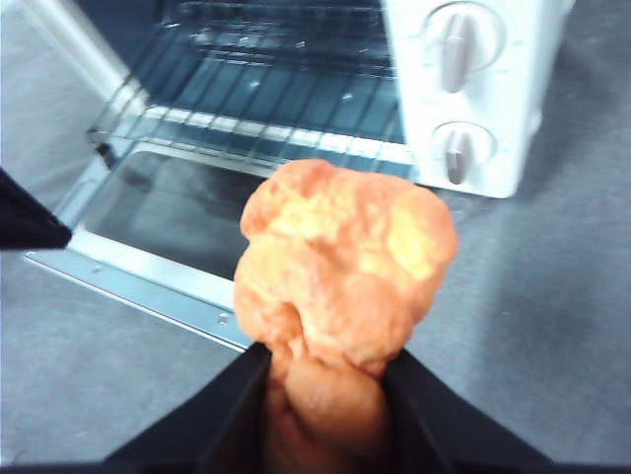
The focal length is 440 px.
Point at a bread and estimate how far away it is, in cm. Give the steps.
Pixel: (347, 257)
Edges: (235, 301), (405, 341)
Size in pixels = √((405 - 235)² + (341 - 301)²) = 175 px
Physical size ≈ 3.7 cm
Depth = focal length × physical size / size in pixels = 440 × 3.7 / 175 = 9.3 cm
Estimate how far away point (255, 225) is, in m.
0.100
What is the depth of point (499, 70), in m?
0.218
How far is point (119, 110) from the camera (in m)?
0.435
